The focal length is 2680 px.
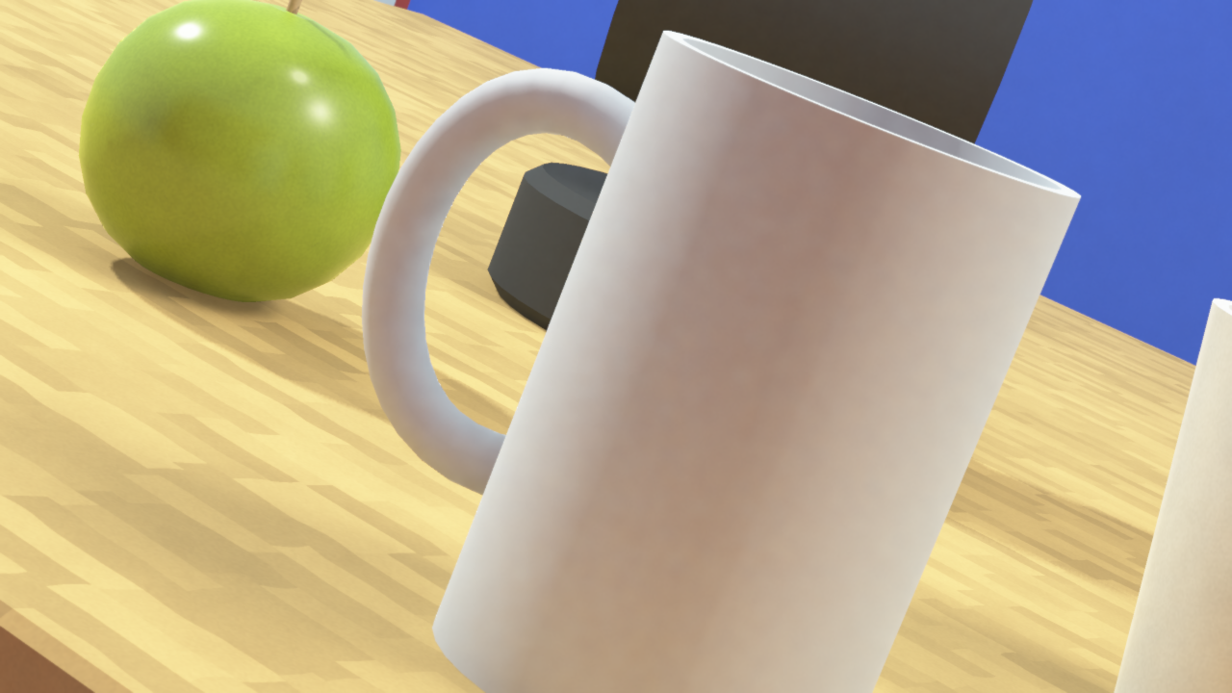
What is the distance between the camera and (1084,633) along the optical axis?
1.893 feet

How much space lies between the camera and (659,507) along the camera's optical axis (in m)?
0.370

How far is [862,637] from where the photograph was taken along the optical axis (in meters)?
0.383

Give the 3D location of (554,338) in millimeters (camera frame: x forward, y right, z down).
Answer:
(388, -9, -1)

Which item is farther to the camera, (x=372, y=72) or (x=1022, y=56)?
(x=1022, y=56)

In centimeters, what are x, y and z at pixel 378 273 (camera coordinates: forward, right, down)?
(41.9, -3.7, -1.1)

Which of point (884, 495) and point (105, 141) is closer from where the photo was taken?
point (884, 495)

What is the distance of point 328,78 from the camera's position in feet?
1.795

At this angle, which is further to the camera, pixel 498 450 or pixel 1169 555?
pixel 1169 555

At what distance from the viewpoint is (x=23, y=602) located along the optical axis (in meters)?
0.346

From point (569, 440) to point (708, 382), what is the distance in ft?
0.079

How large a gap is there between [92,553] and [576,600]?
0.068m

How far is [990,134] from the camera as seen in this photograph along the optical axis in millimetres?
1315

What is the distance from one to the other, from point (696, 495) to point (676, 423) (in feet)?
0.033

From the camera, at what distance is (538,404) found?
387mm

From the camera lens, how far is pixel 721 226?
366 millimetres

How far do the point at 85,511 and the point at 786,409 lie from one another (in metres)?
0.106

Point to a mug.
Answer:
[716,376]
